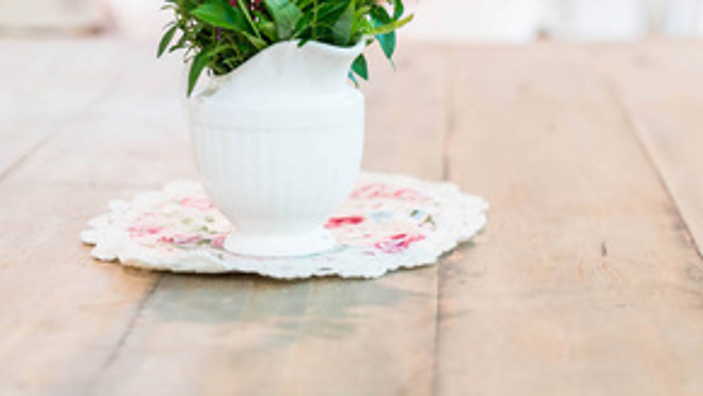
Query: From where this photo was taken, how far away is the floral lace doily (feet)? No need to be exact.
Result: 6 ft
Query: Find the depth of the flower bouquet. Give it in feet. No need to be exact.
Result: 5 ft
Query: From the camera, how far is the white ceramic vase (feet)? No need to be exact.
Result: 5 ft
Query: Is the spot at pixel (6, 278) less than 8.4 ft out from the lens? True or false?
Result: true
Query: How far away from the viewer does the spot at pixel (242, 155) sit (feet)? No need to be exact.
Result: 5 ft
